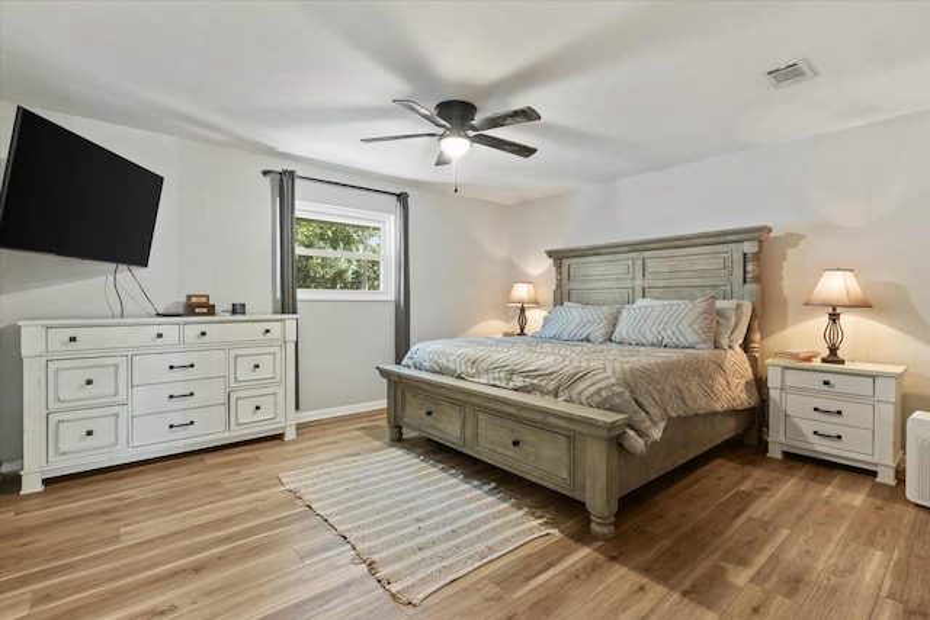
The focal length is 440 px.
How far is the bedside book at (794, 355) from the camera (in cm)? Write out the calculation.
Edge pixels: (774, 355), (818, 356)
Real size ≈ 31.5 cm
Size in the image = √((818 − 774)² + (356 − 355)²) = 44 px
Depth = focal length × real size / size in the image = 440 × 31.5 / 44 = 315.0 cm
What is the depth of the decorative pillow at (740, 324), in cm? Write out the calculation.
Edge pixels: (747, 300), (735, 349)
Real size ≈ 38.4 cm
Size in the image = √((747 − 735)² + (349 − 300)²) = 50 px
Depth = focal length × real size / size in the image = 440 × 38.4 / 50 = 337.9 cm
